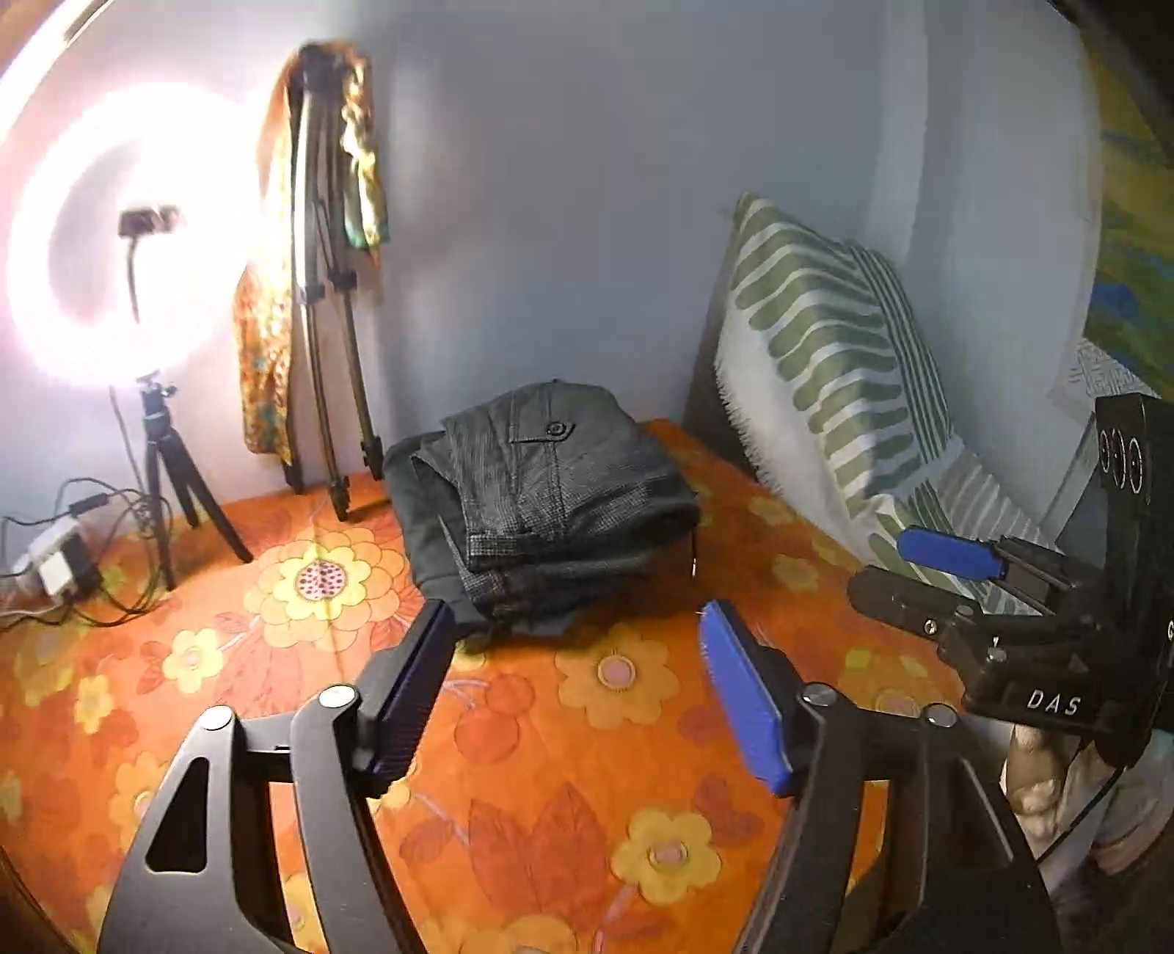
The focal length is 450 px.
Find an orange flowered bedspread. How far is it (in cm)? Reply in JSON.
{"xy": [577, 803], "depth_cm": 24.1}
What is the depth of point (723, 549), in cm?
48.5
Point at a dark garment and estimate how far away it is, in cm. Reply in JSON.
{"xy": [552, 494], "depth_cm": 36.7}
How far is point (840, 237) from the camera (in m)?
0.727
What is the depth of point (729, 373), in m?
0.648
